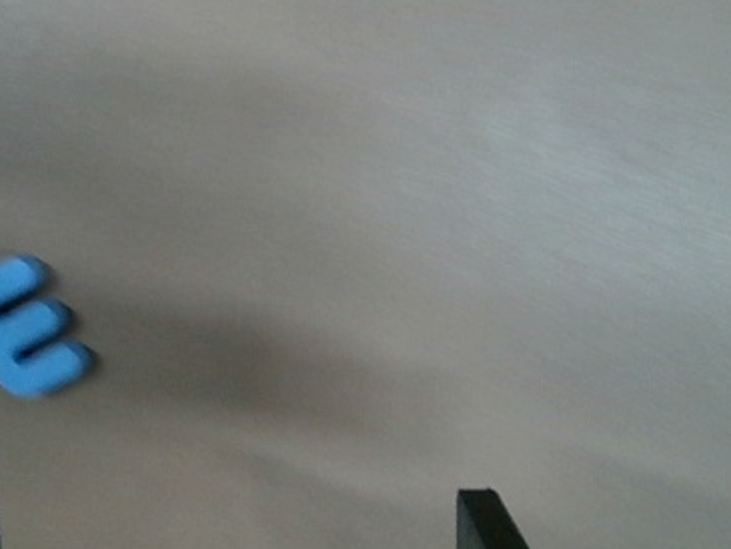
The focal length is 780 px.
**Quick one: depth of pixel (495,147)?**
215 millimetres

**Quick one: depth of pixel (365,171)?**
214 millimetres

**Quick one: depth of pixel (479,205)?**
217 millimetres

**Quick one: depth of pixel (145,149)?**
208 millimetres

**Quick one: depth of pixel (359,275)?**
218 millimetres

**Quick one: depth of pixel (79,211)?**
210 millimetres

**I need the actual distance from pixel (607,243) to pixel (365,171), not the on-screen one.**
70 millimetres

